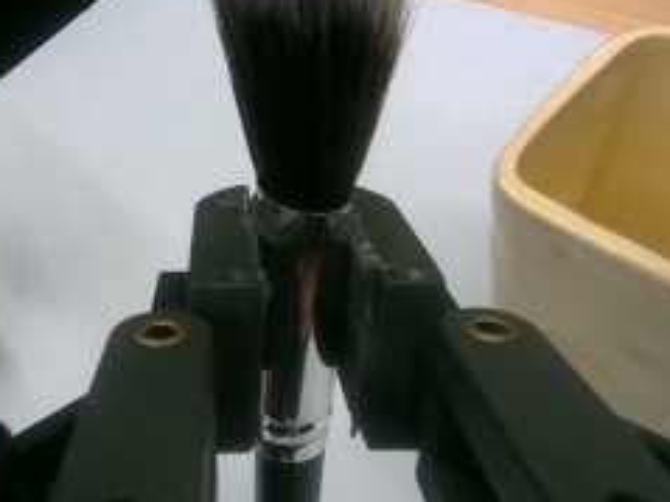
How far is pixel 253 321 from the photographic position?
0.257 ft

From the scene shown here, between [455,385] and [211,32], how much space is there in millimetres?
433

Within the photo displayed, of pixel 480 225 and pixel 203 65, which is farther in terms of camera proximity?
pixel 203 65

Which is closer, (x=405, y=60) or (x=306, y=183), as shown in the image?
(x=306, y=183)

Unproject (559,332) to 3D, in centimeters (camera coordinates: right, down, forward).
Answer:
(7.1, 2.6, 20.9)

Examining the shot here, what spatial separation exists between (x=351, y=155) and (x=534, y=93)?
0.29 metres

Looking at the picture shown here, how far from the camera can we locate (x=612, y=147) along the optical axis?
9.28 inches

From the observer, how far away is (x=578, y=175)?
0.784 ft

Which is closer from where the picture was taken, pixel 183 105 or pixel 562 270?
pixel 562 270

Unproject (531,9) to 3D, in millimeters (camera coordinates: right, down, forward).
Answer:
(126, -157, 420)

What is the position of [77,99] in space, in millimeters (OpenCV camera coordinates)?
(-197, -116, 445)

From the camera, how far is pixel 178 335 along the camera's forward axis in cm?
7.2

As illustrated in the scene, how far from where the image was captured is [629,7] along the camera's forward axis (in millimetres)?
402

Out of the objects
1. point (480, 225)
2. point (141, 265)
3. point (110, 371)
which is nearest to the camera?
point (110, 371)

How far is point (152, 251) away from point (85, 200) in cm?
7.5

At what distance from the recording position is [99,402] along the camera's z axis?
59 millimetres

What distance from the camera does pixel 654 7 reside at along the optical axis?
0.40 meters

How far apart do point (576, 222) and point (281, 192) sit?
103 mm

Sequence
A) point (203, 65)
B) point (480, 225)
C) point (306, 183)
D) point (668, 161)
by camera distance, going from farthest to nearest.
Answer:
1. point (203, 65)
2. point (480, 225)
3. point (668, 161)
4. point (306, 183)

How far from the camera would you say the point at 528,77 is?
35.8 cm

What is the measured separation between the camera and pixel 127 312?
323 millimetres

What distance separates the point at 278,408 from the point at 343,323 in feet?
0.07

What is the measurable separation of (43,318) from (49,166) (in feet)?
0.42
